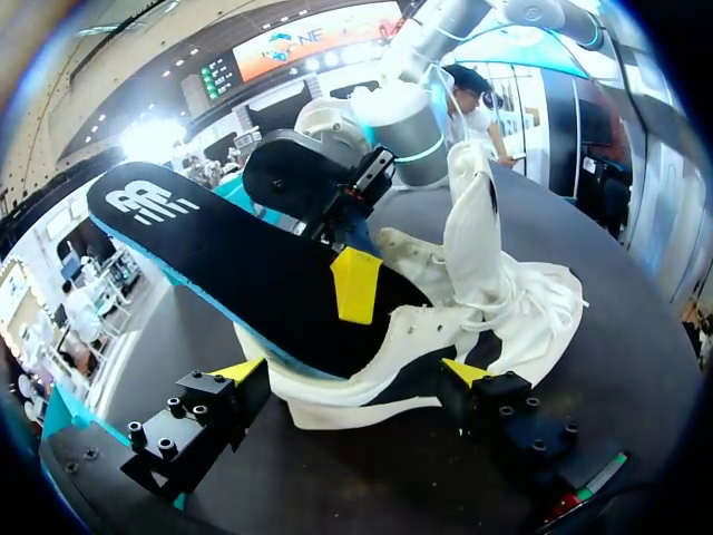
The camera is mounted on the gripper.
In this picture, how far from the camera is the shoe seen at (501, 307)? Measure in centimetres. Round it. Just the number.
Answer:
12
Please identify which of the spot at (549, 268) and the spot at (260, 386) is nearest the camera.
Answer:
spot at (260, 386)
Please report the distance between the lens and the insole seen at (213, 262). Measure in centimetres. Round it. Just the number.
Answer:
10
